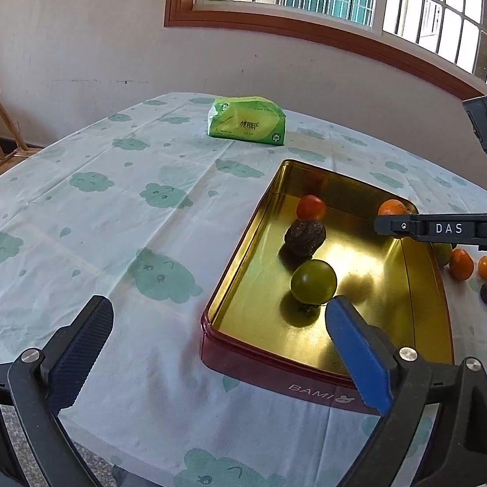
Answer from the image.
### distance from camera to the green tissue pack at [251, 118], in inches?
17.2 inches.

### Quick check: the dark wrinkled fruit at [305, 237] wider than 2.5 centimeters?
Yes

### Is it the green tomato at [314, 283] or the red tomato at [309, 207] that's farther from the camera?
My answer is the red tomato.

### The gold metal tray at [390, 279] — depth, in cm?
Roughly 23.3 centimeters from the viewpoint.

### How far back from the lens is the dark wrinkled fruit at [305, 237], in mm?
232 millimeters or so.

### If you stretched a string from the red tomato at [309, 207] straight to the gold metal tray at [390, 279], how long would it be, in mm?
The distance is about 117 millimeters.

